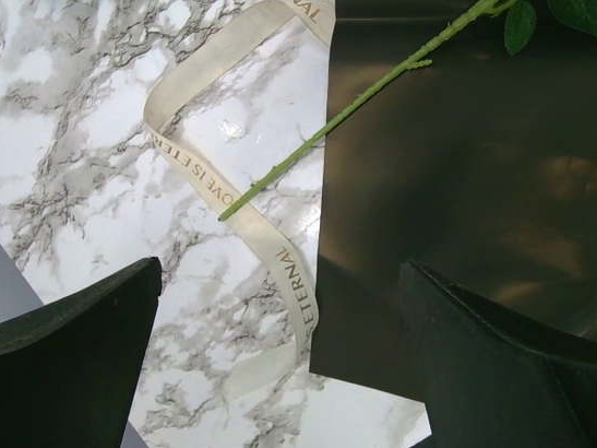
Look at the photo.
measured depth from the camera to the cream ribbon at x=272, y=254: 13 inches
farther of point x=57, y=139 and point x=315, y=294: point x=57, y=139
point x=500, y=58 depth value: 10 inches
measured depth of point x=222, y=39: 12 inches
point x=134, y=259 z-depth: 15 inches
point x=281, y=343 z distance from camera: 13 inches
